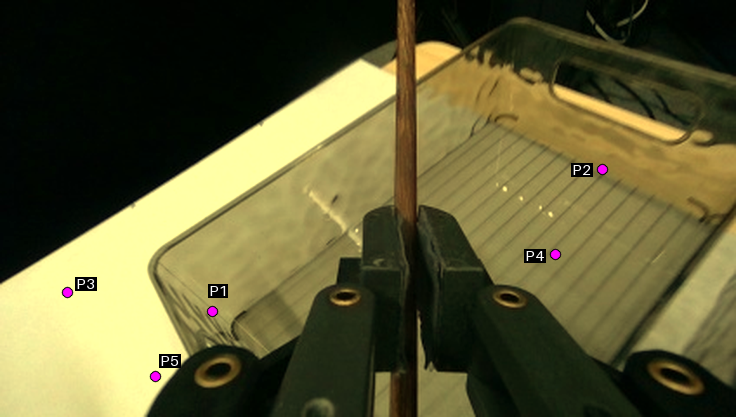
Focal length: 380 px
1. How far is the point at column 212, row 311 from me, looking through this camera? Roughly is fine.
0.20 m
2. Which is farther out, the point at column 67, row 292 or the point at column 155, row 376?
the point at column 67, row 292
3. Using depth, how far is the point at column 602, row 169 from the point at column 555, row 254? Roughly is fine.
0.08 m
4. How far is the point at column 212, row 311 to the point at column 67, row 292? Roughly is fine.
0.13 m
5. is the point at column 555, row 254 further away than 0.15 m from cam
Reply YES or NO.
YES
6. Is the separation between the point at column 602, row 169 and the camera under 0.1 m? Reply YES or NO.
NO
